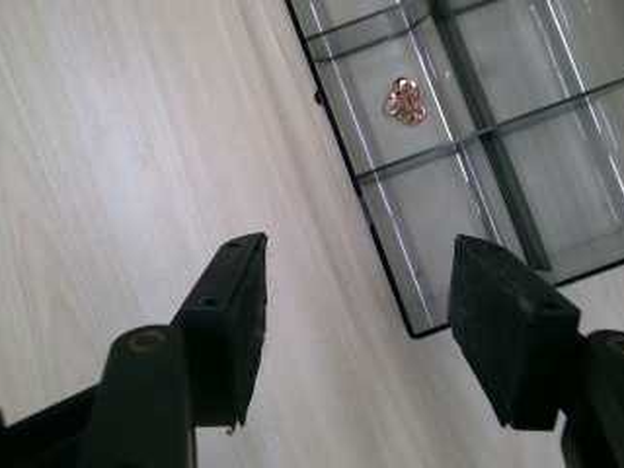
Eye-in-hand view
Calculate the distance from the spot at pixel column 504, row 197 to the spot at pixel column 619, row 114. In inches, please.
~2.5 inches

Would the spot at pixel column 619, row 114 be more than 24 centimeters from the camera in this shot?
No

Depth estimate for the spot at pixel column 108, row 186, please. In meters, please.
~0.198 meters

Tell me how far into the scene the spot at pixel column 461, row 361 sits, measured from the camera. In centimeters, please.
~18.8 centimeters

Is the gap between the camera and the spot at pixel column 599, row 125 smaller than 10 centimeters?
No

